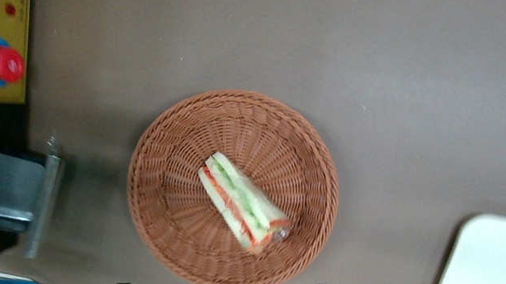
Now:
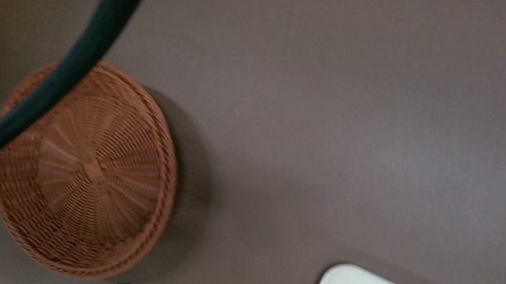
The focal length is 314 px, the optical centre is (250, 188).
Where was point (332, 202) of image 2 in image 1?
[460, 168]
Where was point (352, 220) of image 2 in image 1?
[478, 179]
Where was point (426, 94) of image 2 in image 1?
out of view
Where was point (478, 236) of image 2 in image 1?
out of view
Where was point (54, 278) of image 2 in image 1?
out of view
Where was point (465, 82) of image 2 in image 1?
out of view
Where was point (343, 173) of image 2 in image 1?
[468, 142]
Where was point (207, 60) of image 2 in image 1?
[327, 64]
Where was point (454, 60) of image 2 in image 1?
out of view
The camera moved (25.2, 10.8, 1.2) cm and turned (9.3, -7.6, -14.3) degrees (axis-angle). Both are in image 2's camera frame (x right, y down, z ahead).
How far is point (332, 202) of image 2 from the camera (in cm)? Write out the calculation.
Same point in image 1: (460, 168)
Lens distortion: small
Corrected for the turn = (460, 168) rotated by (-9.3, 7.6, 14.3) degrees = (522, 284)
Shift in x = 522 - 332 = 190 px
Pixels from centre = 522 - 250 = 272 px
Depth = (focal length · move right - pixels from centre · move ahead) / shift = (314 · 25.2 - 272 · 1.2) / 190 = (7912.8 - 326.4) / 190 = 7586.4 / 190 = 39.9 cm
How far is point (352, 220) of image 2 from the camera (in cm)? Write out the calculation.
Same point in image 1: (478, 179)
Lens distortion: small
Corrected for the turn = (478, 179) rotated by (-9.3, 7.6, 14.3) degrees = (543, 303)
Shift in x = 543 - 352 = 191 px
Pixels from centre = 543 - 250 = 293 px
Depth = (focal length · move right - pixels from centre · move ahead) / shift = (314 · 25.2 - 293 · 1.2) / 191 = (7912.8 - 351.6) / 191 = 7561.2 / 191 = 39.6 cm
